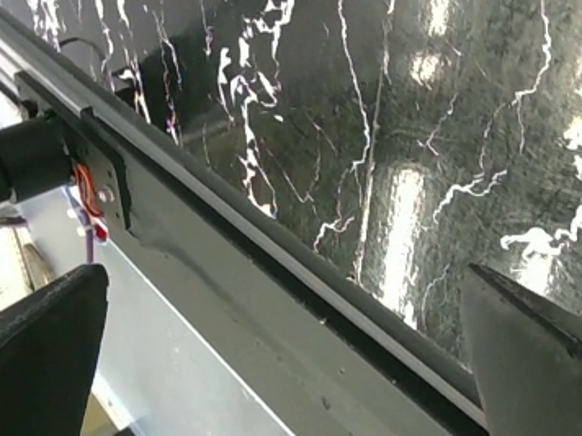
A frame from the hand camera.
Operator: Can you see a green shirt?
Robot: no
Operator: When you look at this picture and think about how far things are from the camera, which would you say is nearer, point (566, 382) or the metal rail at (250, 268)?
Robot: point (566, 382)
Operator: Find the table. Give the pixel, then the depth in centimeters.
Robot: (283, 430), 44.4 centimetres
